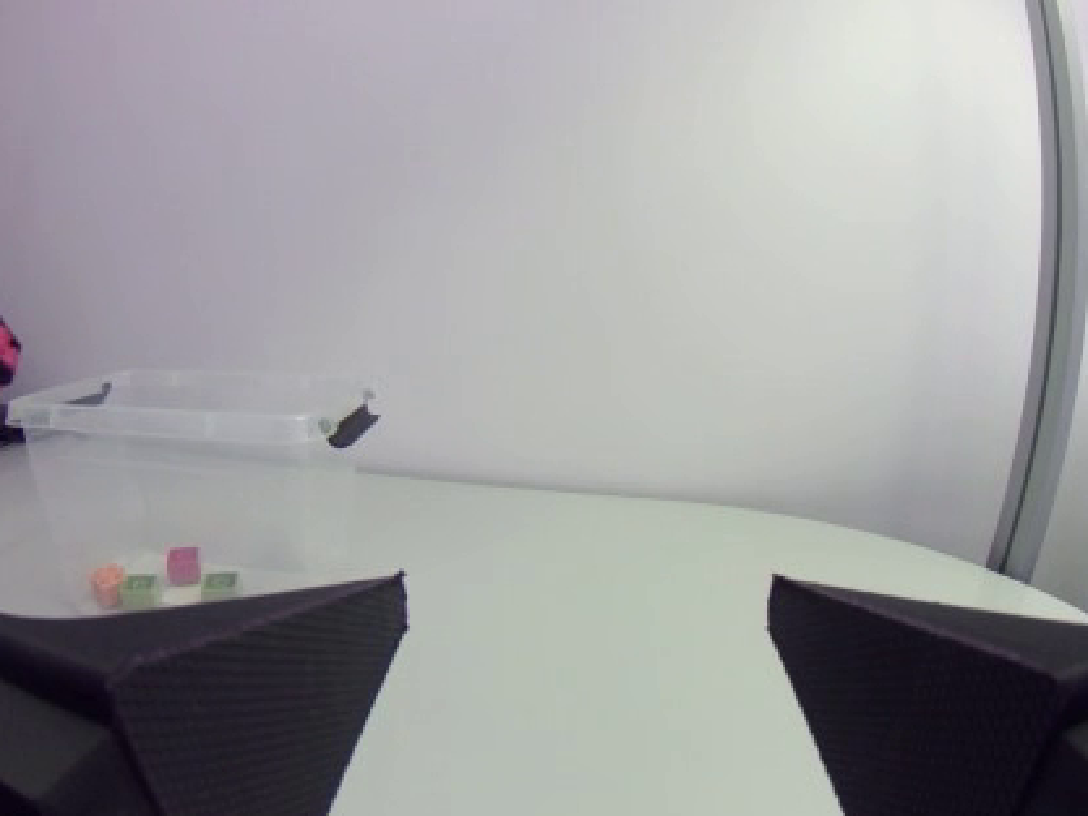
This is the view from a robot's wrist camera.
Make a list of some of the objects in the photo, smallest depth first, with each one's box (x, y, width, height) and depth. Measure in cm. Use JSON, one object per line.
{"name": "clear plastic bin", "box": [10, 370, 366, 240], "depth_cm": 32.1}
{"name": "orange cube", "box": [91, 563, 34, 47], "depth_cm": 33.3}
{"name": "green cube", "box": [120, 574, 39, 36], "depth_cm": 33.8}
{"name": "green cube", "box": [201, 571, 39, 29], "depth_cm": 34.4}

